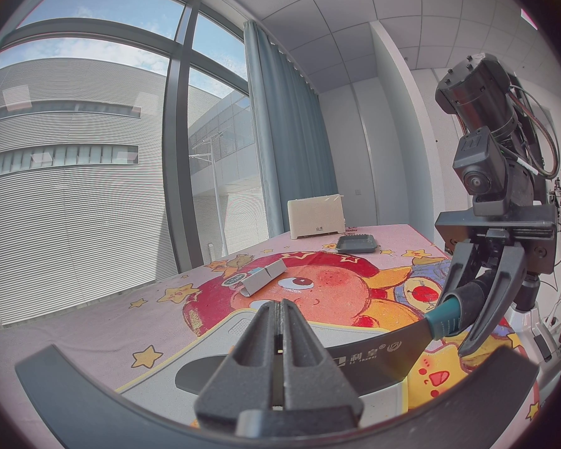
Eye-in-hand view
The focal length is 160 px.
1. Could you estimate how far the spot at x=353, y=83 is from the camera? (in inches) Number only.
83.0
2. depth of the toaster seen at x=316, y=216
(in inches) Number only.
25.3
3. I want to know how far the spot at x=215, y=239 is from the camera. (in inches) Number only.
36.1
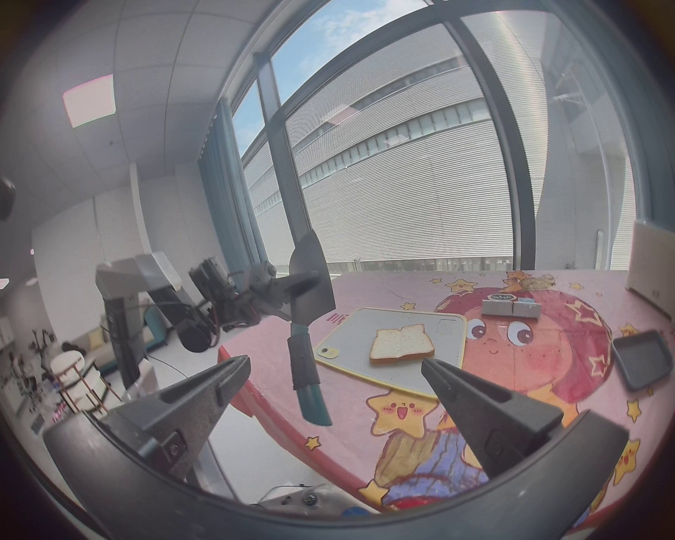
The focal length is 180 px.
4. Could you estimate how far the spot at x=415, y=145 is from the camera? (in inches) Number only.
30.4
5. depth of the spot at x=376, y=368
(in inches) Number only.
10.1
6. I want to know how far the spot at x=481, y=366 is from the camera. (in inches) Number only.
7.6
